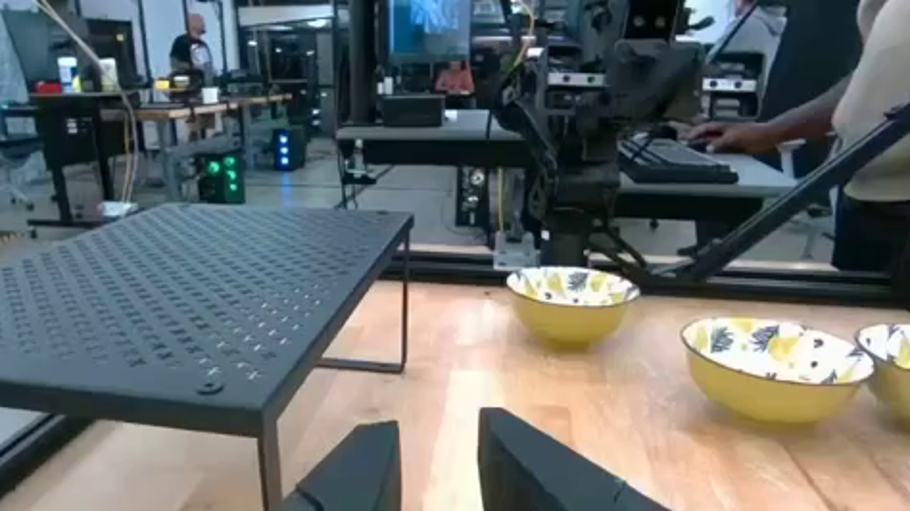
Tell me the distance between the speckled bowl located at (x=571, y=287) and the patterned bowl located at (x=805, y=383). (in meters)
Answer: approx. 0.249 meters
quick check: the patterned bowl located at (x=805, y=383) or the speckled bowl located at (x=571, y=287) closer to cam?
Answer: the patterned bowl
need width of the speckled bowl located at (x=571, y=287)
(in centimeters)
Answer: approx. 9.6 centimeters
